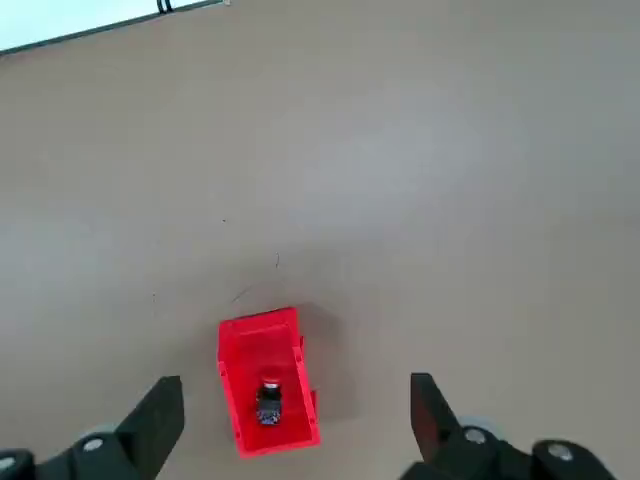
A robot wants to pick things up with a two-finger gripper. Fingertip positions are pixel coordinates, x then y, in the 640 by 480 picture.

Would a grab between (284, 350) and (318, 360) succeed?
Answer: No

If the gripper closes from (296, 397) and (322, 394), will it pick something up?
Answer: Yes

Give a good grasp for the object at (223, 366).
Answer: [[216, 377], [246, 371]]

